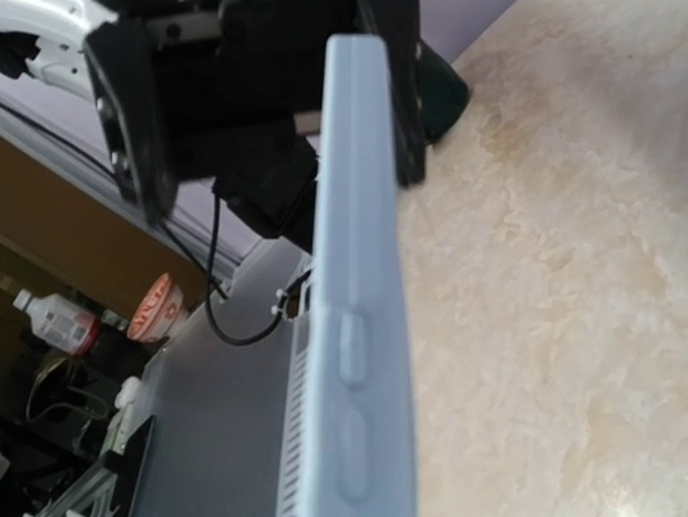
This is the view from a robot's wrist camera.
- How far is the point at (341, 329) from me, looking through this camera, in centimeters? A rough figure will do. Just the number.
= 8
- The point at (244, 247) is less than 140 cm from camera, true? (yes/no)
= yes
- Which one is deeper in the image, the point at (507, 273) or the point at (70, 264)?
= point at (70, 264)
